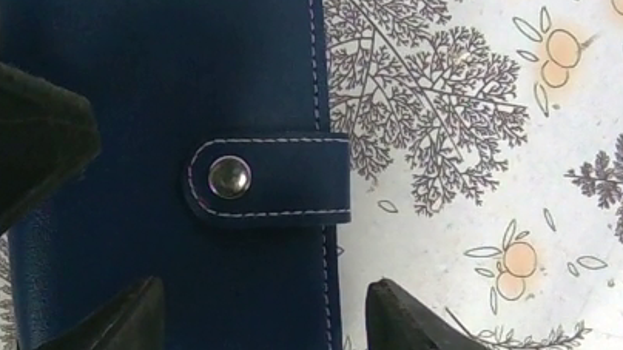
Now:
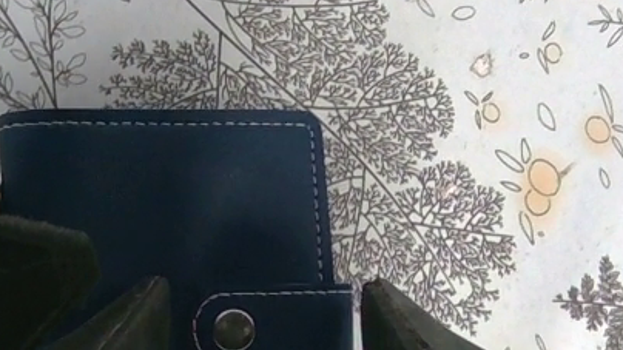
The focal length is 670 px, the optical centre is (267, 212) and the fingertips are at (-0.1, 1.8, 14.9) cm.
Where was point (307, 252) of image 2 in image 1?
[304, 101]
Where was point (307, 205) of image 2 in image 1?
[304, 53]
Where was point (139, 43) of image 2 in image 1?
out of view
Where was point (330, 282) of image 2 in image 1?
[327, 131]
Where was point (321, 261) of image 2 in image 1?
[318, 110]
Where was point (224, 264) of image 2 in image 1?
[219, 111]
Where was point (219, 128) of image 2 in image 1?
out of view
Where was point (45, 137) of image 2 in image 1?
out of view
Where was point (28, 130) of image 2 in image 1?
out of view
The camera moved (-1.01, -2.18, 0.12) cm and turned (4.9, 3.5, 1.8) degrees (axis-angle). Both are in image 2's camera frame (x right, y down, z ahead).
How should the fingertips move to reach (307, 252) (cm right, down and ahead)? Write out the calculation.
In image 1: (304, 101)
Lens distortion: small
With the camera's turn undone = (304, 101) rotated by (-4.9, -3.5, -1.8) degrees = (260, 159)
Disparity in y = 159 - 252 = -93 px
Pixels from centre = 159 - 212 = -53 px
Depth = (focal length × move down - pixels from centre × move ahead) / disparity = (670 × (-2.18) - (-53) × 0.12) / (-93) = (-1460.6 - (-6.36)) / (-93) = -1454.24 / (-93) = 15.6 cm
Right of the camera = (x - centre x) × depth / focal length = (307 - 267) × 15.6 / 670 = 0.9 cm
Down from the camera = (y - centre y) × depth / focal length = (252 - 212) × 15.6 / 670 = 0.9 cm
Offset = (right, down, depth) - fingertips = (0.9, 0.9, 15.6) - (-0.1, 1.8, 14.9) = (1.0, -0.9, 0.7) cm
Between the fingers? maybe
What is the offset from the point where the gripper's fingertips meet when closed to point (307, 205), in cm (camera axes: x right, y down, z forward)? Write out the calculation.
In image 1: (304, 53)
Lens distortion: small
With the camera's turn undone = (304, 53) rotated by (-4.9, -3.5, -1.8) degrees = (259, 112)
Disparity in y = 112 - 205 = -93 px
Pixels from centre = 112 - 212 = -100 px
Depth = (focal length × move down - pixels from centre × move ahead) / disparity = (670 × (-2.18) - (-100) × 0.12) / (-93) = (-1460.6 - (-12)) / (-93) = -1448.6 / (-93) = 15.6 cm
Right of the camera = (x - centre x) × depth / focal length = (307 - 267) × 15.6 / 670 = 0.9 cm
Down from the camera = (y - centre y) × depth / focal length = (205 - 212) × 15.6 / 670 = -0.2 cm
Offset = (right, down, depth) - fingertips = (0.9, -0.2, 15.6) - (-0.1, 1.8, 14.9) = (1.0, -2.0, 0.7) cm
Between the fingers? no
